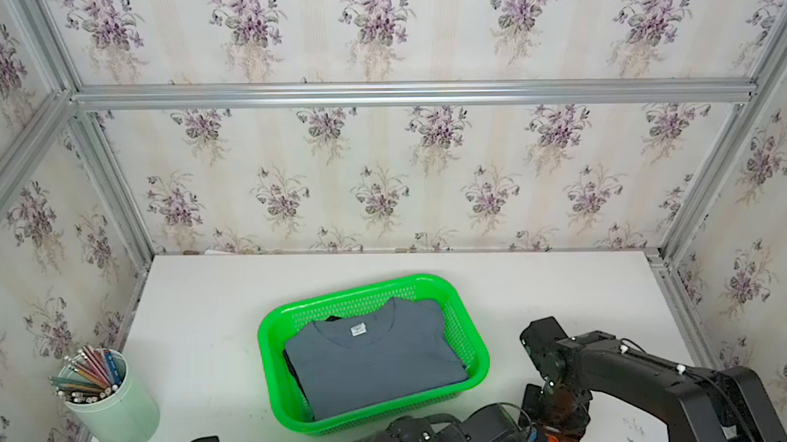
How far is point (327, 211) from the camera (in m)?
1.19
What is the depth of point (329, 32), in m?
0.92
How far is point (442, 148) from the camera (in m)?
1.09
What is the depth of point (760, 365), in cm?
102.0
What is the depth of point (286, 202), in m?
1.19
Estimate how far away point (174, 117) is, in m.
1.03
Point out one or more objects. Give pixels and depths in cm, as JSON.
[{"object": "coloured pencils bundle", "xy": [94, 374], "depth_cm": 88.3}, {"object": "pale green pencil cup", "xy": [99, 385], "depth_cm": 89.2}]
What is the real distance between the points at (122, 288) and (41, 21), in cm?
52.1
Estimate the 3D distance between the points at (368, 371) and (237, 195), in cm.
47.8
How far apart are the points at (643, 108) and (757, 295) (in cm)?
40.4
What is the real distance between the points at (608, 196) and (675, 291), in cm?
25.6
